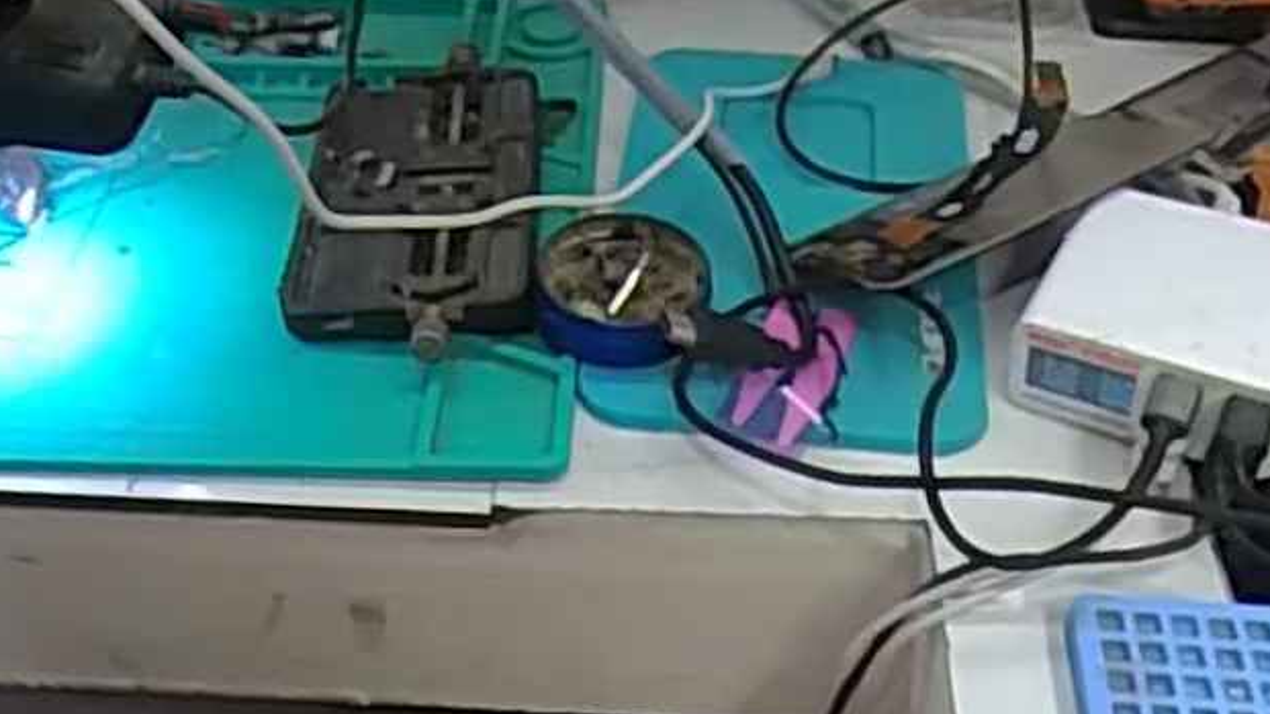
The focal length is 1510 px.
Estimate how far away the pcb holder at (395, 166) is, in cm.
55.8
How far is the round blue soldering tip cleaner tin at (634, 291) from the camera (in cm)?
52.4
